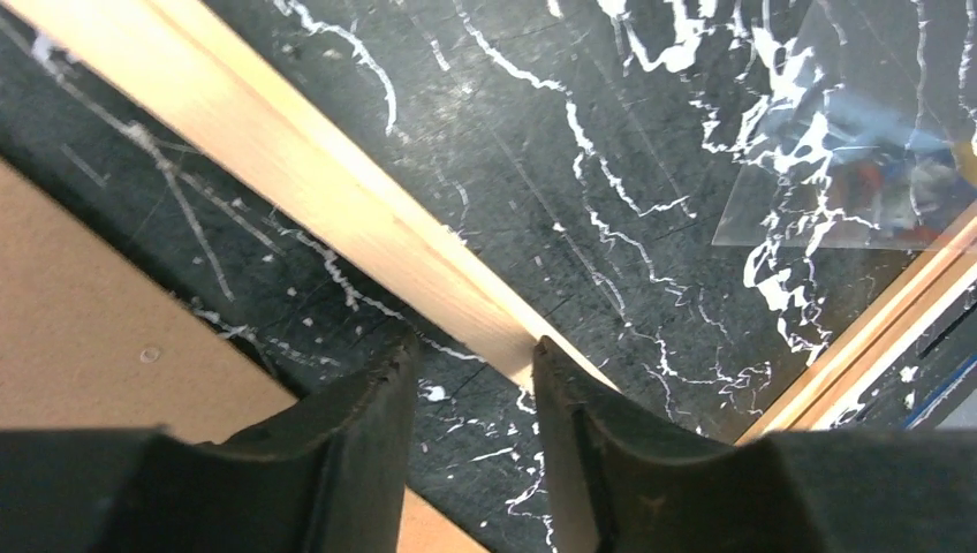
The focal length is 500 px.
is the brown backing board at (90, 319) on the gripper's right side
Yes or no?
No
